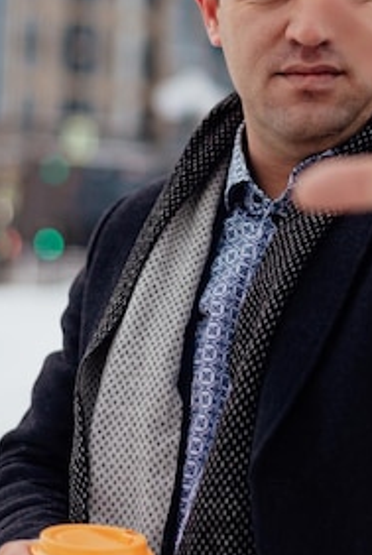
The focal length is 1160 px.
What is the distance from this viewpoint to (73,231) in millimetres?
32012

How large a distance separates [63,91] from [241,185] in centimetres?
4852

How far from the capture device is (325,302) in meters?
1.41

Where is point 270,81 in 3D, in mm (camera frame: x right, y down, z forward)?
(111, -259, 1520)

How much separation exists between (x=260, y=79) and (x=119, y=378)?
0.46 metres

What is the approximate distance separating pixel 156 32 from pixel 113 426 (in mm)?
52265

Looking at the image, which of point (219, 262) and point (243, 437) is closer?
point (243, 437)

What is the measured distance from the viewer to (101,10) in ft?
168

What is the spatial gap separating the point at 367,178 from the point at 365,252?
1.28ft

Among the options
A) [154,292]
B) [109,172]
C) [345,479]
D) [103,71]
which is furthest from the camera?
[103,71]

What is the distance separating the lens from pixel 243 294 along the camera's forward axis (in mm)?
1627

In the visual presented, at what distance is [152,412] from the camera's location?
1.59m

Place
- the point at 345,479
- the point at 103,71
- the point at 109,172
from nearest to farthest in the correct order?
the point at 345,479 < the point at 109,172 < the point at 103,71

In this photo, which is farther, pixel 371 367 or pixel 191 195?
pixel 191 195

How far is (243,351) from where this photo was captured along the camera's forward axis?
148 centimetres

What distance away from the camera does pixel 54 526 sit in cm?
150

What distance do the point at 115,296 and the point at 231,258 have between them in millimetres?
184

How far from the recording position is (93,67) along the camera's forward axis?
166 ft

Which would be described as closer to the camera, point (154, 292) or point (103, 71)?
point (154, 292)

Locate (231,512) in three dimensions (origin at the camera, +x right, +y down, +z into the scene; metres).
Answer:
(0.06, 0.29, 1.45)

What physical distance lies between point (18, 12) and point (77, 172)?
13.9 meters

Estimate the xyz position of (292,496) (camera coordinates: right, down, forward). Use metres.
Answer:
(0.12, 0.25, 1.36)

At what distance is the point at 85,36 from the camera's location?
165 feet
